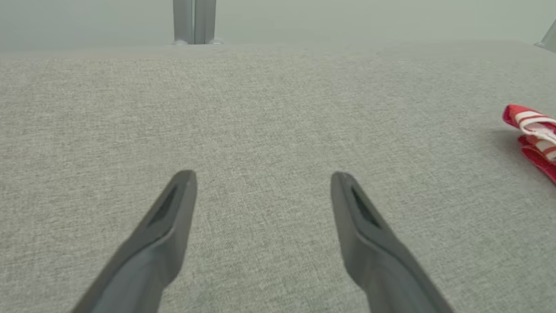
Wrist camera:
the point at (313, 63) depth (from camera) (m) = 0.330
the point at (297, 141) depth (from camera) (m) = 0.224
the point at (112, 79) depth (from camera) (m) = 0.251
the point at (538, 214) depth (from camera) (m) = 0.215
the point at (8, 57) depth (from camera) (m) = 0.264
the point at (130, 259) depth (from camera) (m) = 0.070
